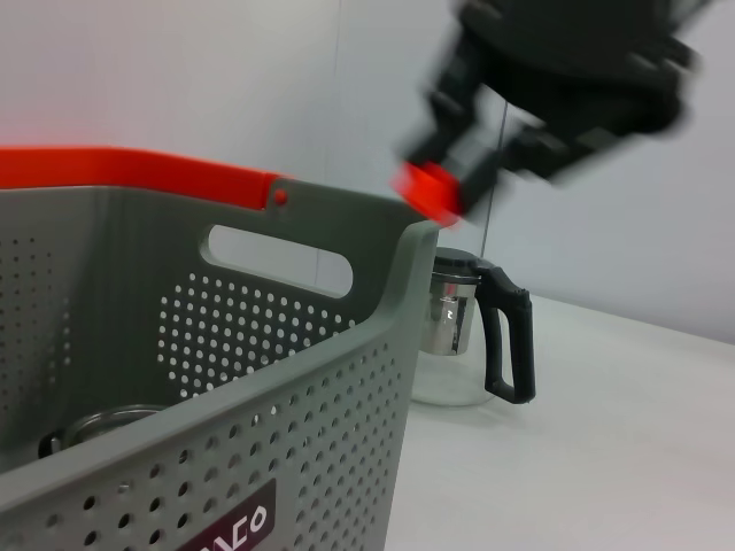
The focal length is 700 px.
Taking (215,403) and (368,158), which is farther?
(368,158)

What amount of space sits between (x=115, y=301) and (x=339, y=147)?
0.937 feet

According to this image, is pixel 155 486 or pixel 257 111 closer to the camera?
pixel 155 486

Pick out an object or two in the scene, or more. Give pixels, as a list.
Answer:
- held red block [427,189]

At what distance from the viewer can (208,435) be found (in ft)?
0.67

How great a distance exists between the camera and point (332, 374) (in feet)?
0.86

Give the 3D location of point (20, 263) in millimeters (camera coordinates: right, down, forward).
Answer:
(-199, -10, 412)

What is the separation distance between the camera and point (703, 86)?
0.83 m

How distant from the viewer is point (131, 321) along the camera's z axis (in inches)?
18.32

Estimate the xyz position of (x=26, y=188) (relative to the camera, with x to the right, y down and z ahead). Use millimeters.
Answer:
(-192, -53, 406)

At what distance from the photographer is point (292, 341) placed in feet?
1.39

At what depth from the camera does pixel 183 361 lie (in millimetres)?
463

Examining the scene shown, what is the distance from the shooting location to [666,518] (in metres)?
0.46

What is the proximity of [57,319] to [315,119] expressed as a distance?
11.39 inches

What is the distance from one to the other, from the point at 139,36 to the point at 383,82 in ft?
0.96

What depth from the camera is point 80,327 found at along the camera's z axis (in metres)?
0.46

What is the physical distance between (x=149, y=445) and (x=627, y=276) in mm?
848
